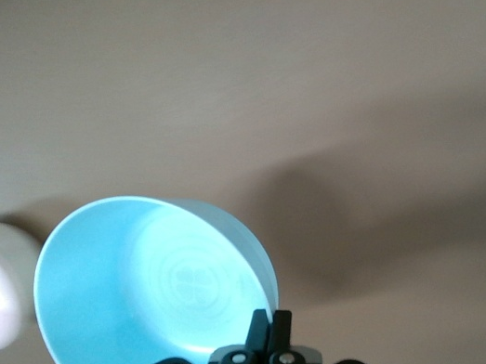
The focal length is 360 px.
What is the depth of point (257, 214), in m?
0.289
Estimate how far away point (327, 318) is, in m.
0.302
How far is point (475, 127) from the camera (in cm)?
23.9
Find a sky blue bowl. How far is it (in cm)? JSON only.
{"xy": [145, 280], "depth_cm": 20.5}
